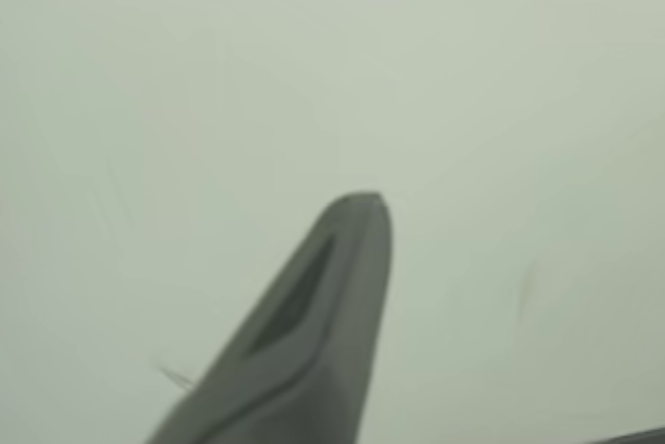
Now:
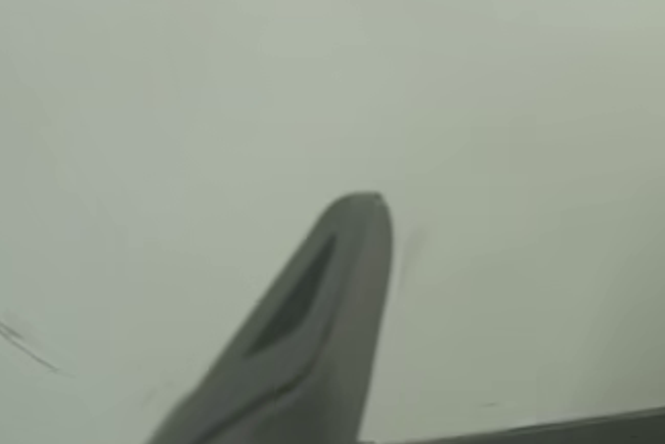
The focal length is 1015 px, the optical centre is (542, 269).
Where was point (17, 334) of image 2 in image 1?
[185, 382]
